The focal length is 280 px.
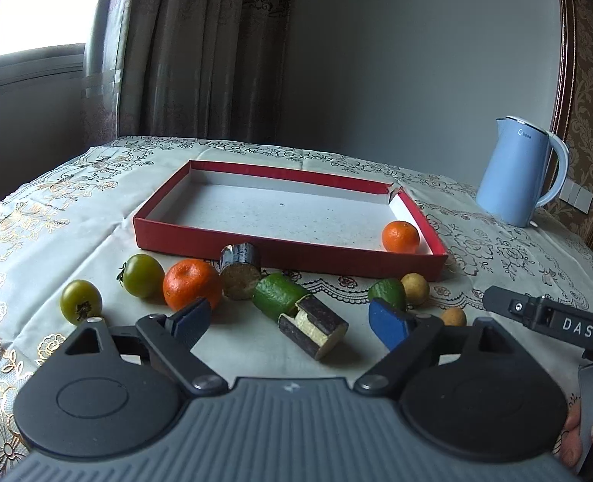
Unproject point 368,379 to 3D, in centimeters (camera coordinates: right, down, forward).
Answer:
(1.8, 3.4, 6.2)

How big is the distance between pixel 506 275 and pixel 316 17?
131.6 centimetres

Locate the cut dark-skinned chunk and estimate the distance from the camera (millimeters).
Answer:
(313,325), 175 millimeters

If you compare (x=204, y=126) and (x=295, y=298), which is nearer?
(x=295, y=298)

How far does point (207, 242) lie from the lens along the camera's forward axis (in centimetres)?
24.2

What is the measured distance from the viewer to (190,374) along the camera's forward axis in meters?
0.07

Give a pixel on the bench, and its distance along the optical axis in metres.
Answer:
(70, 203), 0.297 metres

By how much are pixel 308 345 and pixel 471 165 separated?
1.17 meters

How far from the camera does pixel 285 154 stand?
1.993 ft

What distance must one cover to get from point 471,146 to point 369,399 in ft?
4.05

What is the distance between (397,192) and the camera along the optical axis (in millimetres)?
422

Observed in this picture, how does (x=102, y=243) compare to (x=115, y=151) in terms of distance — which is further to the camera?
(x=115, y=151)

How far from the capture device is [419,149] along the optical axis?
43.08 inches

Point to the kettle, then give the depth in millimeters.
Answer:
[522, 174], 456 millimeters

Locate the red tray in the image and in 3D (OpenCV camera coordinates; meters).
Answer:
(291, 253), at (-0.004, 0.011, 0.249)

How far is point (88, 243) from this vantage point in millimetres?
242

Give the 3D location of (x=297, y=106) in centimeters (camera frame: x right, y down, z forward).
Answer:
(0.4, -64.6, 125.9)

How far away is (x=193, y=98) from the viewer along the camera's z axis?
0.81m

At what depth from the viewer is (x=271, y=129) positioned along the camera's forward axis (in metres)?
1.35

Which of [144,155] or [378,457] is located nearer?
[378,457]

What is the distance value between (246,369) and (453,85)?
1234 mm
